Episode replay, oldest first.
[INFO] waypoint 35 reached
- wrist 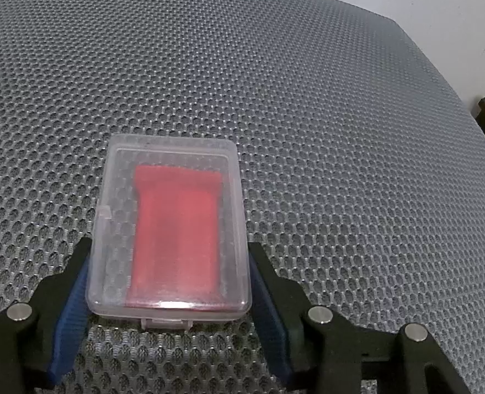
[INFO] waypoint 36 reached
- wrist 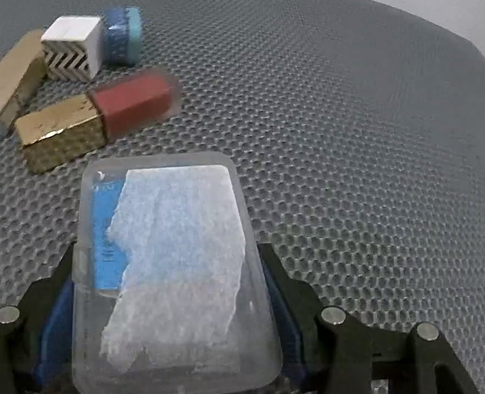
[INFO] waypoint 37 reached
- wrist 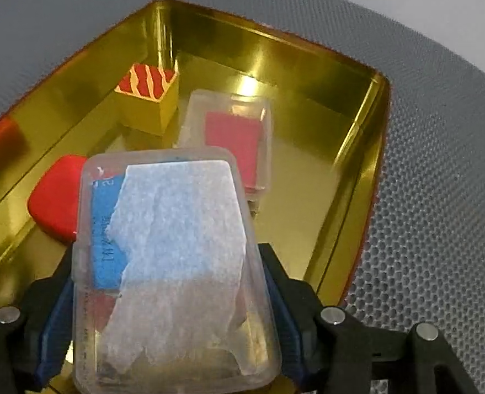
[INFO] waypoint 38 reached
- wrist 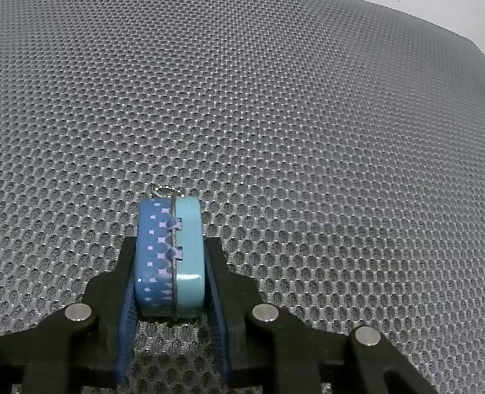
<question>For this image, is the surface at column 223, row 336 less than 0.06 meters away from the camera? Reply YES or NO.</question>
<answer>NO</answer>
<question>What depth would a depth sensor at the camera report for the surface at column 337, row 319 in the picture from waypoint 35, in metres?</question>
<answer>That's 0.084 meters.</answer>
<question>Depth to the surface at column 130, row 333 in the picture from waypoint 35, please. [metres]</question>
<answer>Maybe 0.127 meters.</answer>
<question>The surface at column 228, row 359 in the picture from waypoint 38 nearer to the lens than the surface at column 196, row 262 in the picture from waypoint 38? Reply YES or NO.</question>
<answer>YES</answer>
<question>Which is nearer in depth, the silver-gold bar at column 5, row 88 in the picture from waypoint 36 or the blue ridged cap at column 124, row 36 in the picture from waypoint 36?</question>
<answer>It looks like the silver-gold bar is nearer.</answer>
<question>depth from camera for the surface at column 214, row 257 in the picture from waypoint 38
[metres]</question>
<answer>Approximately 0.110 meters.</answer>
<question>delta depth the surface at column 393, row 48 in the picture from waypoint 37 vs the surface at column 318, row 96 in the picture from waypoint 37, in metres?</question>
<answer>0.086 meters, approximately.</answer>
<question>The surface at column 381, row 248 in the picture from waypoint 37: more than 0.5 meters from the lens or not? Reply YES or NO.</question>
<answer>NO</answer>
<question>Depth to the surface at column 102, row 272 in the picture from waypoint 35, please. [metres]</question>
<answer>Around 0.099 meters.</answer>
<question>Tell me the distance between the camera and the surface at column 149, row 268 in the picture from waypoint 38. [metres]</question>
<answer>The surface at column 149, row 268 in the picture from waypoint 38 sits about 0.100 meters away.</answer>
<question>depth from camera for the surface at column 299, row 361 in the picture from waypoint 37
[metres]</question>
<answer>The depth is 0.073 meters.</answer>
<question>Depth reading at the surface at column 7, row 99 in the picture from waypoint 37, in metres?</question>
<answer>Roughly 0.241 meters from the viewpoint.</answer>
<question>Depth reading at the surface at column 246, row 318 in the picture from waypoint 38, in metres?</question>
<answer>The camera is 0.082 meters from the surface at column 246, row 318 in the picture from waypoint 38.</answer>
